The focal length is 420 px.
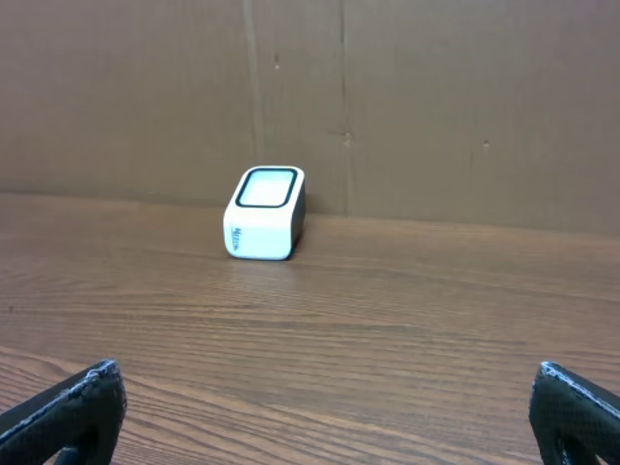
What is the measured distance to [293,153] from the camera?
0.654 meters

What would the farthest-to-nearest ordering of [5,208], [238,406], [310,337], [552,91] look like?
[5,208] → [552,91] → [310,337] → [238,406]

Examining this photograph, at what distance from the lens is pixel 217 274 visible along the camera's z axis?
0.519 meters

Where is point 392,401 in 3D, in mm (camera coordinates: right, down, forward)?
(64, 131, 323)

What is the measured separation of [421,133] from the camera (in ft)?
1.886

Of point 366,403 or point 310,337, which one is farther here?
point 310,337

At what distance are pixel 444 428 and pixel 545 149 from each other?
0.398 metres

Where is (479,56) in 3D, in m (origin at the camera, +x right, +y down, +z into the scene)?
(0.213, -0.221, 0.513)

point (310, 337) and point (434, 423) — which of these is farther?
point (310, 337)

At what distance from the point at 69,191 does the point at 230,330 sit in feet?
2.060

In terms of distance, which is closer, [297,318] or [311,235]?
[297,318]

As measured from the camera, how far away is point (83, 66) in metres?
0.726

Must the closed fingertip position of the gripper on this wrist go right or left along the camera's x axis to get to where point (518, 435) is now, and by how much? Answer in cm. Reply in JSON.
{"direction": "right", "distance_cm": 14.3}

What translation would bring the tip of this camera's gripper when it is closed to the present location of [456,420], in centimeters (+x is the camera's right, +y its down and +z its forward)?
(10.4, 10.4, 20.8)

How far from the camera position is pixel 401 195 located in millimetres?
620

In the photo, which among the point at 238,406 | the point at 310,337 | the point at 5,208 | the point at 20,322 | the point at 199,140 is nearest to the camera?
the point at 238,406

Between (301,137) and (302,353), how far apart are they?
1.191 feet

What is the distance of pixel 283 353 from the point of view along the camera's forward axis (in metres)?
0.381

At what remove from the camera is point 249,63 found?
2.036 feet

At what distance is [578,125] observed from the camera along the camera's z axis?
1.657 feet

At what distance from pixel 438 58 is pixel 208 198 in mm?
436

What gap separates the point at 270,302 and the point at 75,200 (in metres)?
0.549

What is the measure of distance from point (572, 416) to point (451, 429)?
249mm

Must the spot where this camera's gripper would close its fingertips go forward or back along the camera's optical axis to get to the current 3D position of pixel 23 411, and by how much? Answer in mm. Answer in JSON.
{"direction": "back", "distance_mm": 25}

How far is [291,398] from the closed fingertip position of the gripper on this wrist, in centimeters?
25.9

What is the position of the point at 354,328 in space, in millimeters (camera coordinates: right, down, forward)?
(44, 93, 407)

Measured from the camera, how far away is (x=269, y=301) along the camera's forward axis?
0.458m
